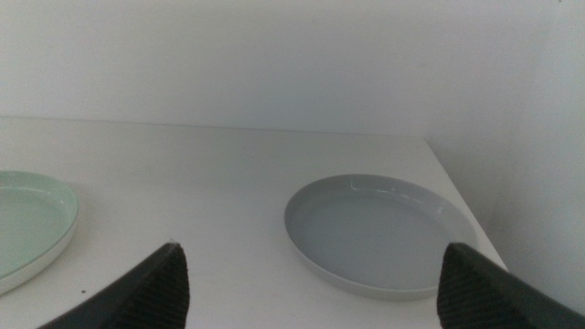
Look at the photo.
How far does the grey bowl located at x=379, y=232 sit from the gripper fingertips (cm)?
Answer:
around 30.9 cm
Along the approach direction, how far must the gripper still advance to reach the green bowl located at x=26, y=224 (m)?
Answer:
around 0.244 m
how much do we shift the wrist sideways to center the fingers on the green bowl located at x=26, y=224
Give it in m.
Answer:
0.257 m left
